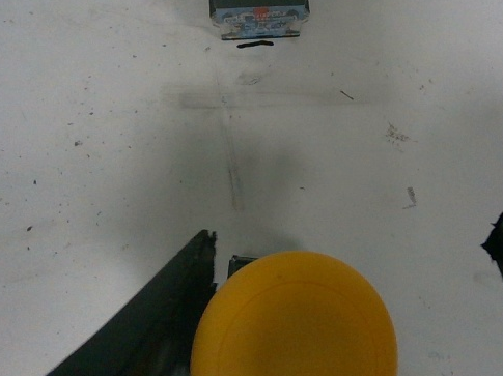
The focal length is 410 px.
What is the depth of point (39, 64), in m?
0.156
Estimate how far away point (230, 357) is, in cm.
7.1
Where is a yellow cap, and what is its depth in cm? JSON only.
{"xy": [297, 318], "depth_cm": 7.3}
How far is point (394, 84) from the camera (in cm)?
17.0
